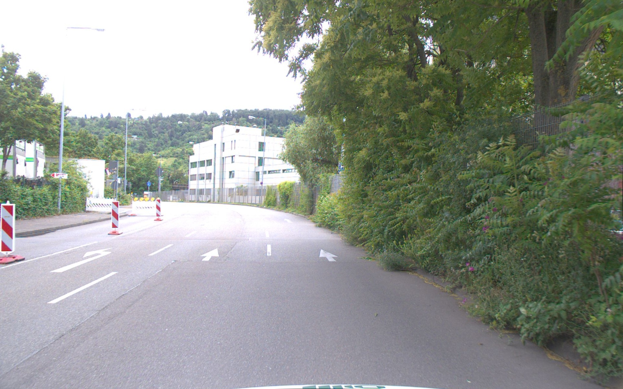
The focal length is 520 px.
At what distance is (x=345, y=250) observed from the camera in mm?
15742

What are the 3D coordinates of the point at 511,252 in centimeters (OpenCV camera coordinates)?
(243, 73, 654)

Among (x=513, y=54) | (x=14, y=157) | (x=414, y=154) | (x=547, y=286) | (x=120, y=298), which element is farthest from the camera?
(x=14, y=157)

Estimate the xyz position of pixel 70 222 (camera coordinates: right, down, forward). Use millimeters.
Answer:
(-13164, 1601, 28053)

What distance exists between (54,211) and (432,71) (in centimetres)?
2705

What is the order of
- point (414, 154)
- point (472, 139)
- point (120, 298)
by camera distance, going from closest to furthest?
point (472, 139) < point (120, 298) < point (414, 154)

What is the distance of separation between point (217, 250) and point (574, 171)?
1214cm

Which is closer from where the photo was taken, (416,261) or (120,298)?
(120,298)

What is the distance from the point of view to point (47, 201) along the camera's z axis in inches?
1183

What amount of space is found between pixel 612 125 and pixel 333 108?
13.2 metres

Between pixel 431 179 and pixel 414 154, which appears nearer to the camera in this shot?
pixel 431 179

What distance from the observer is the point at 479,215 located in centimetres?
724

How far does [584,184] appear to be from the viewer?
4.27 metres

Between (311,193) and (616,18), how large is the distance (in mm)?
35517

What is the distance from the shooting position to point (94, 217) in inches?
1363

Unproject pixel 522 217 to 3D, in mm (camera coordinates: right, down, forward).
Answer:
(2359, 287, 5991)

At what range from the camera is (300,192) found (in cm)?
4614

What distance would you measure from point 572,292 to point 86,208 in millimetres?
38616

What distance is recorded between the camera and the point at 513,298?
6347 millimetres

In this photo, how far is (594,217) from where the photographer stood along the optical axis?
4.50 m

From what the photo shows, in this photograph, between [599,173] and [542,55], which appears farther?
[542,55]

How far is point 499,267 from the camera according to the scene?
6478mm

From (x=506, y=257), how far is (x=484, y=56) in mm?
3734
